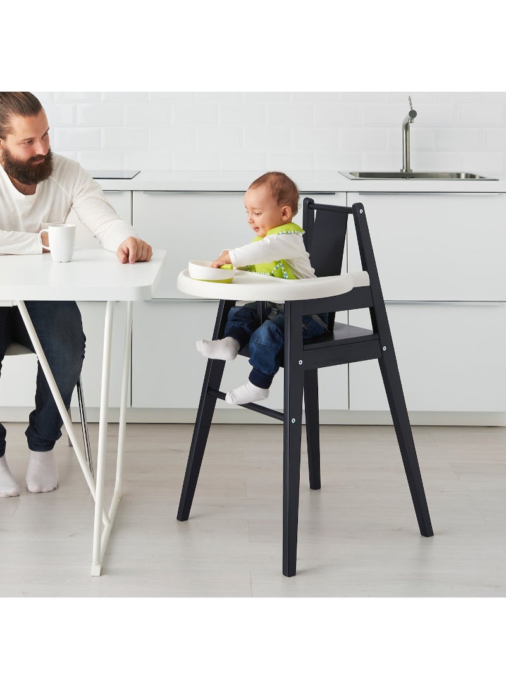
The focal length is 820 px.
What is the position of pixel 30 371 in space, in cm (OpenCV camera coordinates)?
(-88, 11, 323)

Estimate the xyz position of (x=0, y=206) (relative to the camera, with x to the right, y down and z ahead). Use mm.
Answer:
(-757, -415, 2449)

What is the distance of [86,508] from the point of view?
2484 mm

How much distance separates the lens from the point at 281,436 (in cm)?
317

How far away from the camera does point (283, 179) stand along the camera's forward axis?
7.14 ft

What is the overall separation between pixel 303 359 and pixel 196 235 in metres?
1.25

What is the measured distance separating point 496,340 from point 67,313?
5.55 feet

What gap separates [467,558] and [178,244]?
63.3 inches

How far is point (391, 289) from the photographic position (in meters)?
3.18

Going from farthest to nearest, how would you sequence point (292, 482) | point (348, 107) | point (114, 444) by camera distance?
point (348, 107)
point (114, 444)
point (292, 482)

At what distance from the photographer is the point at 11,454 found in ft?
9.61

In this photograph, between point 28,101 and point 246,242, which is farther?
point 246,242

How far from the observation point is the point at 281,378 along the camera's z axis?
3.25 metres

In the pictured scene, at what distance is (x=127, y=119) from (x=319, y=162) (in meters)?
0.89

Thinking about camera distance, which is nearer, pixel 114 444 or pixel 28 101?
pixel 28 101

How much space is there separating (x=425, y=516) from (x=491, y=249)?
1277 mm

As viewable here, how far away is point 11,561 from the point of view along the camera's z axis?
7.04 ft

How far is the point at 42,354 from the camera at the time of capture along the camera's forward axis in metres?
2.05

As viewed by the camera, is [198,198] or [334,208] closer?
[334,208]

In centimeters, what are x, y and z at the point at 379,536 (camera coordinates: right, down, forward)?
(36, 55, 232)

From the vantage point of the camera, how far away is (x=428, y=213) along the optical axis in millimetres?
3127

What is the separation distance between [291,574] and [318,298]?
27.9 inches

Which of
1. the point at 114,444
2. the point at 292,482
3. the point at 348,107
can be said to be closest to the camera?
the point at 292,482
